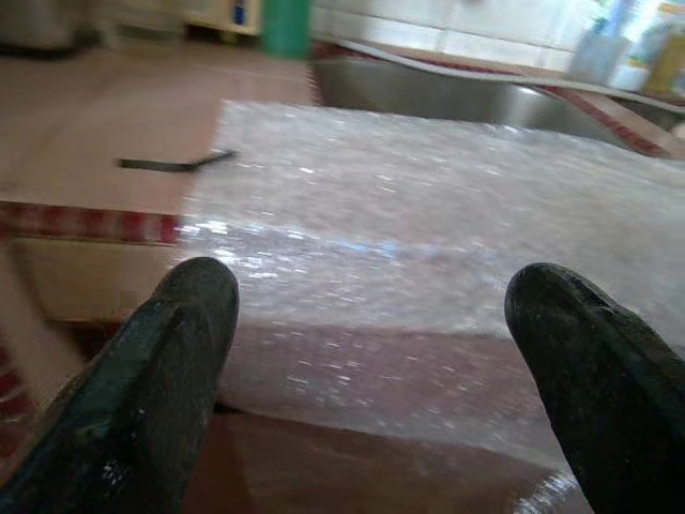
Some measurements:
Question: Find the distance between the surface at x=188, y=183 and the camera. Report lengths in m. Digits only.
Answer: 0.268

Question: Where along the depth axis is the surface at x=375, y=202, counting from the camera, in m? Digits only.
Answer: 0.265

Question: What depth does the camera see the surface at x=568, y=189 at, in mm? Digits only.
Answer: 315

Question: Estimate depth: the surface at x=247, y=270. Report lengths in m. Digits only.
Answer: 0.223

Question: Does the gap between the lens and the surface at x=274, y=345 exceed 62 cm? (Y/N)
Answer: N

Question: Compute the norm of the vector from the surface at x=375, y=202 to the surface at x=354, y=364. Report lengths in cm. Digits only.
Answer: 10.3

